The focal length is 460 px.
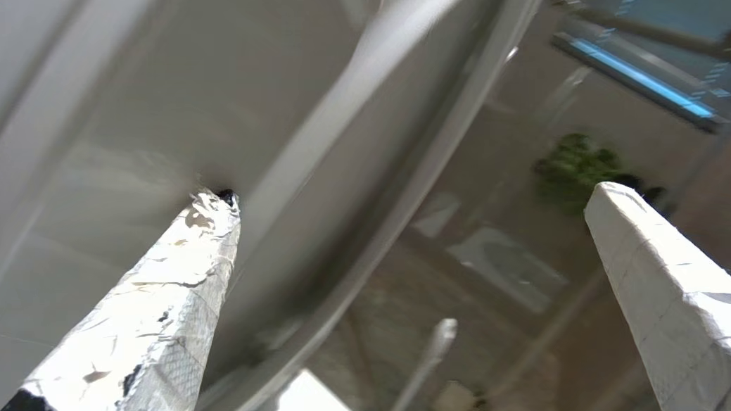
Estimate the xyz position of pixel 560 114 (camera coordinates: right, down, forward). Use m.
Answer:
(0.649, -0.301, 1.523)

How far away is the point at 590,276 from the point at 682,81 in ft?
2.14

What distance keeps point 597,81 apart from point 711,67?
0.30 metres

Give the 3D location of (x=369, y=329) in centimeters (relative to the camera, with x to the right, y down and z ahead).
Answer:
(1.3, 34.5, 125.2)

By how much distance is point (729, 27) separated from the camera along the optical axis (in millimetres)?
1285

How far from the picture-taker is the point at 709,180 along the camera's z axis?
4.389ft

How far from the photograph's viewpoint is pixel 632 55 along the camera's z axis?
1.40 m

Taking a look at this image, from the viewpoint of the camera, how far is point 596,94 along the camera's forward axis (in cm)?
146.9

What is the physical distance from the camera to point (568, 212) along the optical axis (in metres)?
1.55

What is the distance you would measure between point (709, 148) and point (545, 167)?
1.521 ft

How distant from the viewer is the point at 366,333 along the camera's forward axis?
1236mm

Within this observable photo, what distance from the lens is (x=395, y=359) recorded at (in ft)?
3.83

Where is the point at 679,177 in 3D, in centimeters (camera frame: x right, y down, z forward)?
(95.9, -8.4, 137.5)

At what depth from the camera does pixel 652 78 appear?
1.39m

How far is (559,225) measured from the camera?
156.1cm
